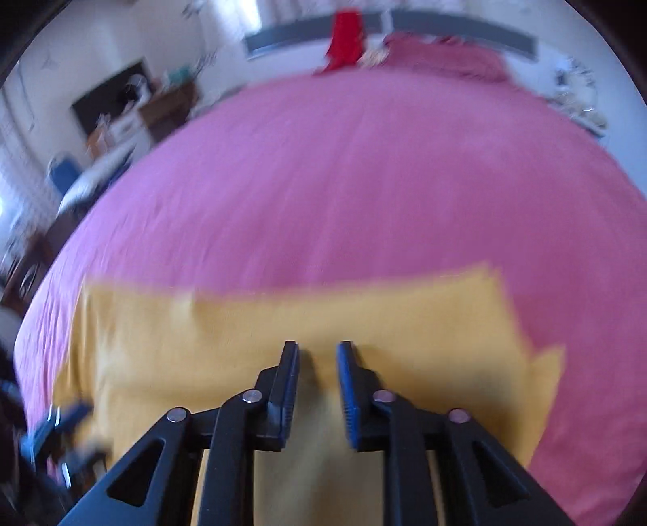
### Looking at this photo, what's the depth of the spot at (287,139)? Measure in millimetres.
It's roughly 441mm from the lens.

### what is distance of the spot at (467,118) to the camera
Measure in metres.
0.41m, roughly.

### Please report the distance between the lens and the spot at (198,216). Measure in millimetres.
Approximately 348mm.

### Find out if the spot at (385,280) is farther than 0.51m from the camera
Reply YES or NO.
NO

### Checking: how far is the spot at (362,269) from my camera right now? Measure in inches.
Looks like 9in.

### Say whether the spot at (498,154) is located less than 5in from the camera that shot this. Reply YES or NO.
NO

